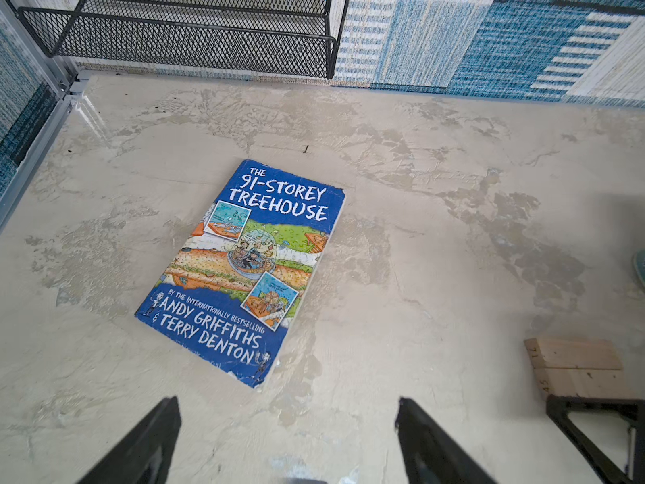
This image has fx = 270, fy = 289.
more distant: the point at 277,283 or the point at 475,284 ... the point at 475,284
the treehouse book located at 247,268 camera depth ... 251 mm
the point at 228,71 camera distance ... 415 mm
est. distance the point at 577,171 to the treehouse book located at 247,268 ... 472 mm
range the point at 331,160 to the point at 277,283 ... 190 mm
